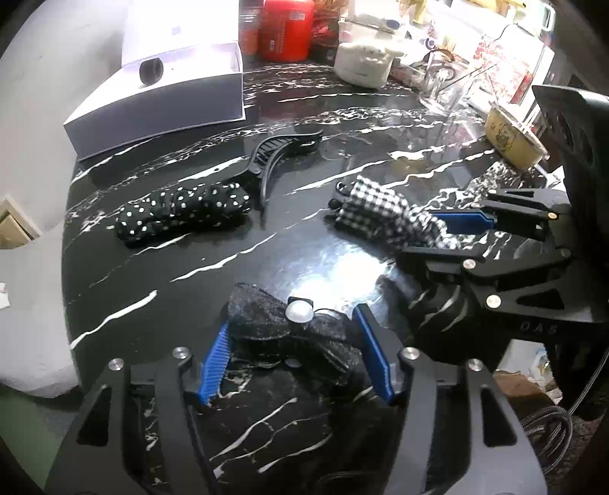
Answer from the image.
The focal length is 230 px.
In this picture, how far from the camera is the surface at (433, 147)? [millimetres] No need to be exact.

250 mm

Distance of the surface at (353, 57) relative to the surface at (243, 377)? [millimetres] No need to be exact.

405 mm

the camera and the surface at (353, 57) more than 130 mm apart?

Yes

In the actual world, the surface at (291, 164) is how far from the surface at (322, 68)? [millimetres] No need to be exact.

333 mm

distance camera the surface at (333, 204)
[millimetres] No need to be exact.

158 mm

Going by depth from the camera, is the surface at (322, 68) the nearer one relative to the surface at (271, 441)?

No

